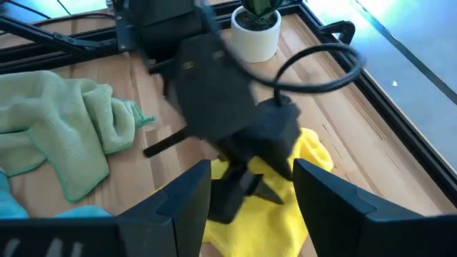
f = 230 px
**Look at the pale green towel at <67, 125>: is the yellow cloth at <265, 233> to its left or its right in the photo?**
Right

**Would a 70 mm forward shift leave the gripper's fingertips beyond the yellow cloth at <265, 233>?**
No

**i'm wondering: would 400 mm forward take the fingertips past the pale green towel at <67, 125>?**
Yes

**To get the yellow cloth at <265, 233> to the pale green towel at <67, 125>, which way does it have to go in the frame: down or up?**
Up

